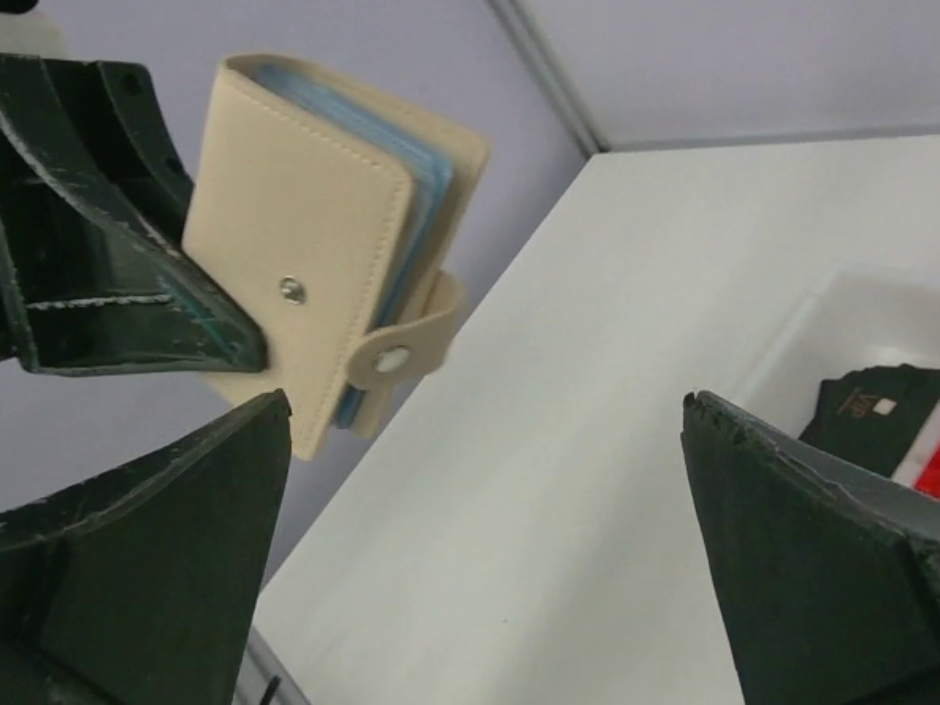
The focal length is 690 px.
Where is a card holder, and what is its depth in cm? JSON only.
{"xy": [300, 198], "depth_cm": 18.1}
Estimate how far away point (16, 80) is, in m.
0.204
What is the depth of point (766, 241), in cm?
63.9
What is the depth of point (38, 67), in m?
0.210
